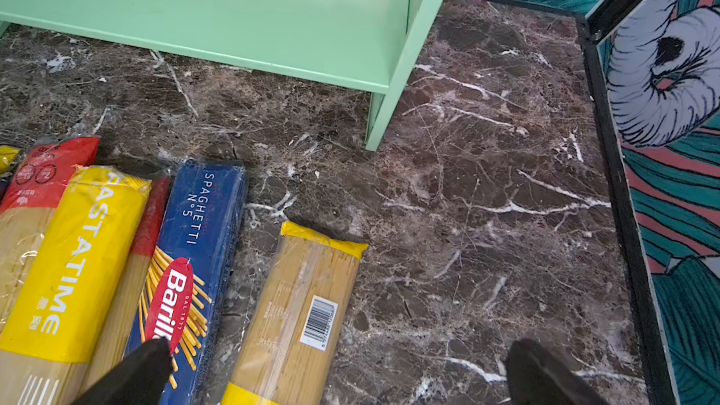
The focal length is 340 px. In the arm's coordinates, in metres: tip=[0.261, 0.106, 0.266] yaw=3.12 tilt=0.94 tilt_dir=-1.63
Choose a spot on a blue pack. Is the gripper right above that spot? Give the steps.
Blue pack: at (178, 313)
Where the gripper would land: (319, 350)
Offset right in the image ≈ -0.120 m
Offset up in the image ≈ 0.026 m
Image right, in the arm's axes = (cos(yaw), sin(yaw)) = (cos(3.12), sin(3.12)) = (-1.000, 0.022)
Image up, in the arm's axes = (-sin(yaw), cos(yaw)) = (-0.022, -1.000)
Move = offset right × image right + offset up × image up = -0.120 × (-1.000, 0.022) + 0.026 × (-0.022, -1.000) = (0.119, -0.029) m
New position = tip + move = (0.261, 0.106) + (0.119, -0.029) = (0.380, 0.077) m
Length of the move = √(0.119² + (-0.029)²) = 0.122 m
Lined up (within 0.02 m)? 0.122 ≥ 0.02, so no
